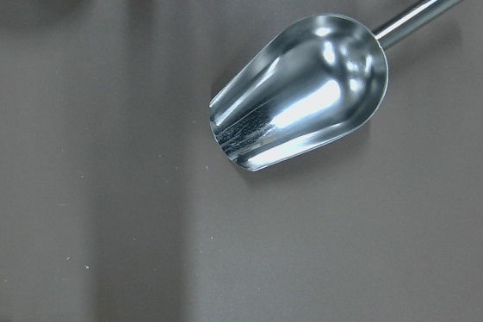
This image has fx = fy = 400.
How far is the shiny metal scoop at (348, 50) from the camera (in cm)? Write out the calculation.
Actual size ≈ 8.1 cm
Opposite edges: (333, 14), (375, 111)
Size in the image = √((375 − 333)² + (111 − 14)²) = 106 px
Distance from the camera = focal length × actual size ÷ size in the image = 400 × 8.1 ÷ 106 = 30.6 cm
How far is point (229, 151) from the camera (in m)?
0.342
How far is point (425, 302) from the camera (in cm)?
34.0
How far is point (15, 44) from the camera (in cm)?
36.7
